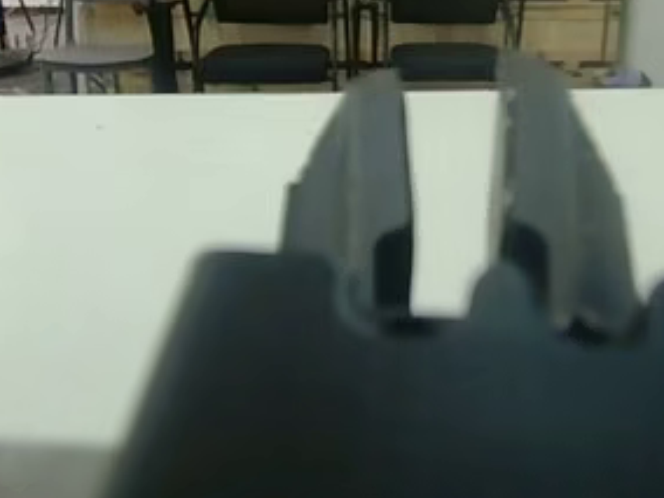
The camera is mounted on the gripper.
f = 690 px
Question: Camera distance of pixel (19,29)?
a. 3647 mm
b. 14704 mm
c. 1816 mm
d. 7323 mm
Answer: a.

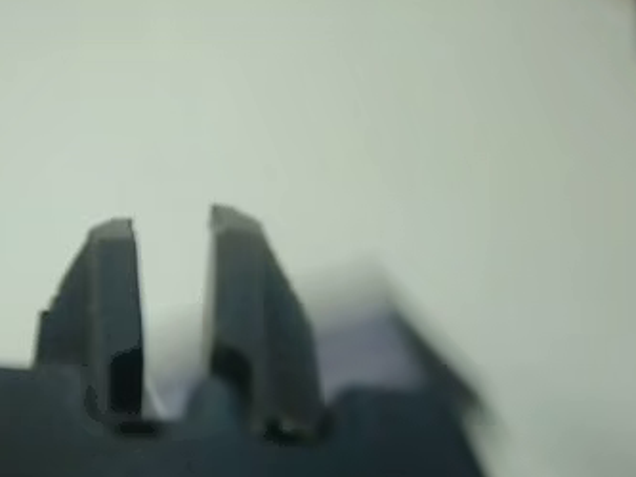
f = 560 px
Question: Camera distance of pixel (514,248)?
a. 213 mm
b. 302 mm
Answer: b.

